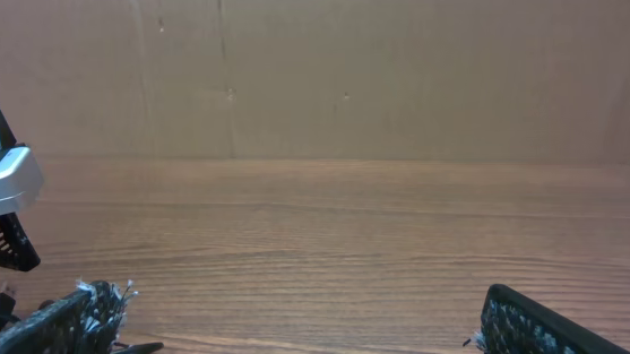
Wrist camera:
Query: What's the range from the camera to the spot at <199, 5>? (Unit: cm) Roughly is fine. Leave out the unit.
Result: 54
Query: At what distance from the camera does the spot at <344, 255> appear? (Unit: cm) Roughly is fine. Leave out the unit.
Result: 40
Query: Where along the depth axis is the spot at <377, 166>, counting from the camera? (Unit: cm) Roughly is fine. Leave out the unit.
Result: 60
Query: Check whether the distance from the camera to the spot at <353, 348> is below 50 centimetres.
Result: yes
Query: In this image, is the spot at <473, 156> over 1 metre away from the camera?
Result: no
